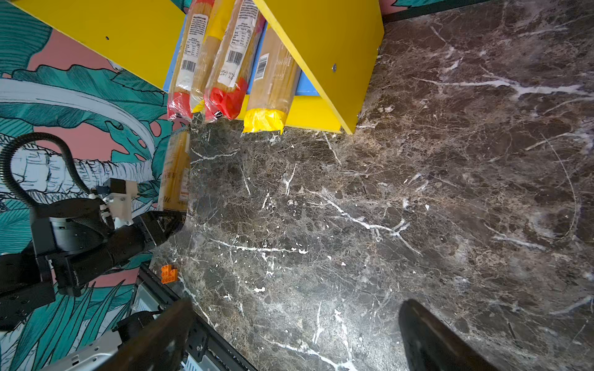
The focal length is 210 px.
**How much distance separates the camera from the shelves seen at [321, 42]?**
255 mm

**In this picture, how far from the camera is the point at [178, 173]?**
507 mm

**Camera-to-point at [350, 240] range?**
378 mm

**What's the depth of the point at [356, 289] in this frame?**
357 mm

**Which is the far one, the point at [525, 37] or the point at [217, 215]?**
The point at [217, 215]

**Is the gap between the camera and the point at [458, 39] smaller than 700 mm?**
Yes

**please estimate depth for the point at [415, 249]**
325 mm

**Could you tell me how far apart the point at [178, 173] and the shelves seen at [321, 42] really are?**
425 mm

